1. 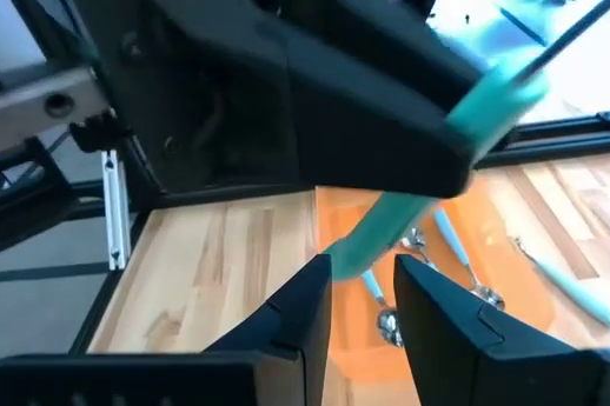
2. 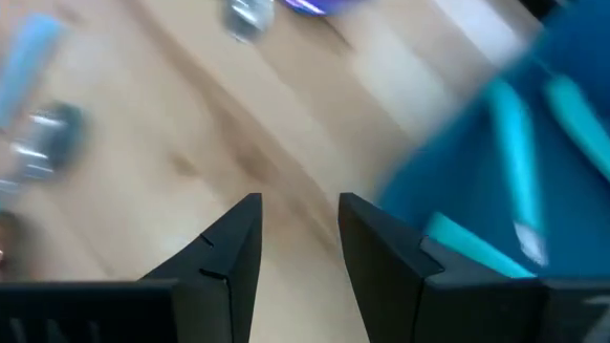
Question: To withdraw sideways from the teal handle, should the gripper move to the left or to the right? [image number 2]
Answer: right

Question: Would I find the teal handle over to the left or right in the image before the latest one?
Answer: right

